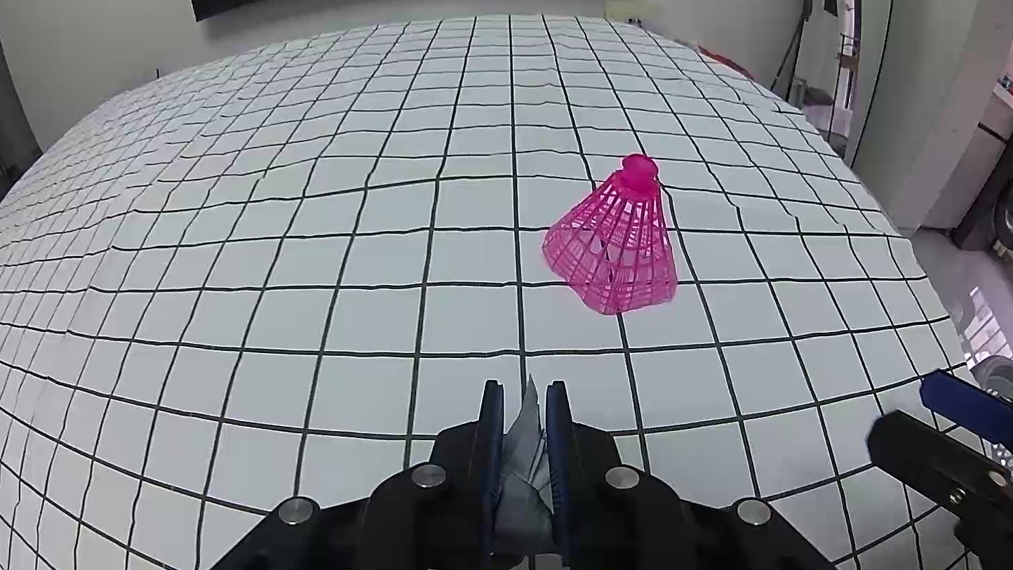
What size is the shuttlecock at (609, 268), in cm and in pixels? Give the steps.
Real span ≈ 6.1 cm
Edge pixels: (596, 188), (618, 315)
Span in pixels = √((618 − 596)² + (315 − 188)²) = 129 px
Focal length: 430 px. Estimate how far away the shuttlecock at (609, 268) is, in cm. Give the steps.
Distance = focal length × real span ÷ span in pixels = 430 × 6.1 ÷ 129 = 20.3 cm
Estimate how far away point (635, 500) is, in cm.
6.7
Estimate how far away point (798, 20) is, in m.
1.077
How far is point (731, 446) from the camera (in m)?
0.158
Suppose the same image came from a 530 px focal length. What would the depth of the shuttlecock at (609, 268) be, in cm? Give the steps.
Distance = focal length × real span ÷ span in pixels = 530 × 6.1 ÷ 129 = 25.1 cm
